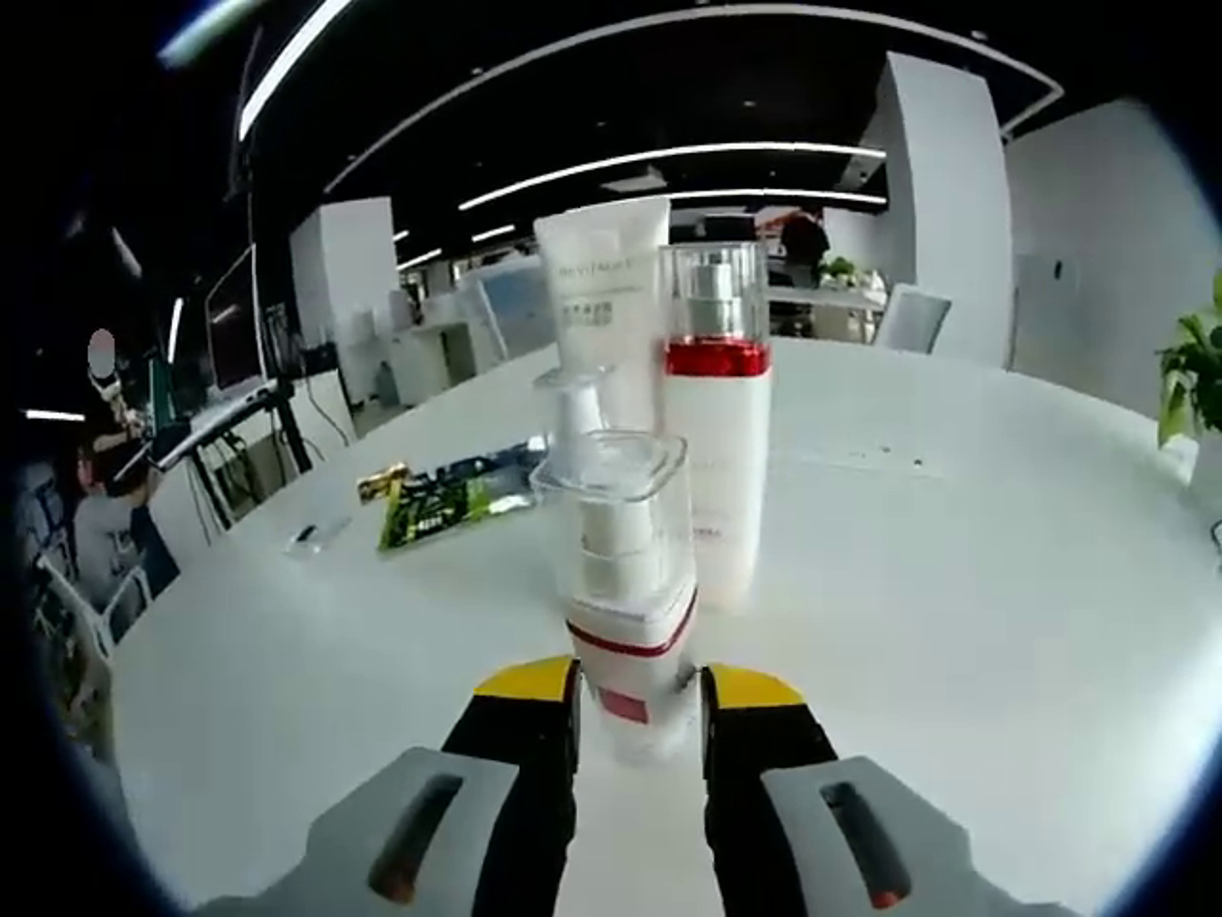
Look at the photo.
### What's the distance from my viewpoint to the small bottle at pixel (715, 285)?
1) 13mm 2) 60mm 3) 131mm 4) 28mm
3

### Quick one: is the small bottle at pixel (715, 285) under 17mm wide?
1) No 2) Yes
1

